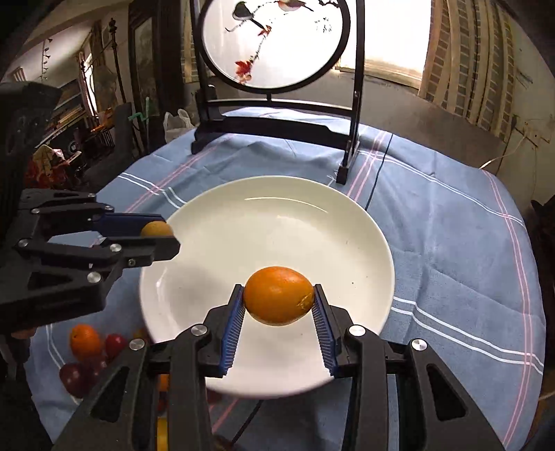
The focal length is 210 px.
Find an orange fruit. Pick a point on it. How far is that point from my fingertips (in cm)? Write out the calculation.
Where the fingertips would meet: pixel (280, 295), depth ≈ 12.9 cm
Orange fruit: pixel (278, 295), depth ≈ 10.4 cm
Forward = object depth − fingertip depth = 10.4 − 12.9 = -2.5 cm
Right of the fingertips ≈ -0.1 cm
Down from the fingertips ≈ -0.7 cm
Distance = √(forward² + right² + down²) = √((-2.5)² + (-0.1)² + (-0.7)²) = 2.6 cm
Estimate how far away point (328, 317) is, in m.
0.09
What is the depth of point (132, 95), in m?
1.24
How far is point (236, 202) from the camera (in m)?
0.28
